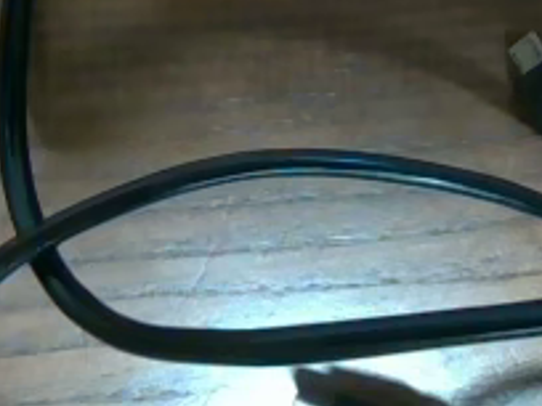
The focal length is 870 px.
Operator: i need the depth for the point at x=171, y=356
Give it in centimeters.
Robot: about 16.5 cm
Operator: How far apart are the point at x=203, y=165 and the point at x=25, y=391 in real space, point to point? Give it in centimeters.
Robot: about 5.4 cm
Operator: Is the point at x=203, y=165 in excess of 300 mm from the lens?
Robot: no
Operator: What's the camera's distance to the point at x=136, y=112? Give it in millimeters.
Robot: about 162 mm
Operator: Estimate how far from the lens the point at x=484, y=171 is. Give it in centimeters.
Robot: about 16.0 cm
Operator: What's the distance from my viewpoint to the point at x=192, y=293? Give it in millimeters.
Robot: about 167 mm
